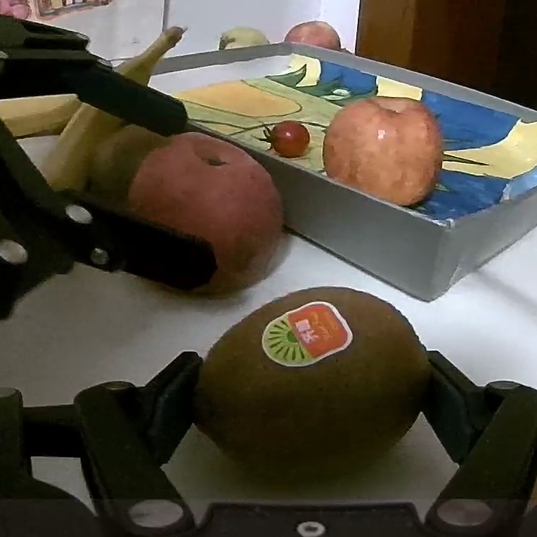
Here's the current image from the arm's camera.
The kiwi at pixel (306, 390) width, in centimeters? 5.3 cm or so.
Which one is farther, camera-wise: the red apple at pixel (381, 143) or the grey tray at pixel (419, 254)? The red apple is the farther one.
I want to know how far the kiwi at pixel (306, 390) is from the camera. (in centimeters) About 10.8 cm.
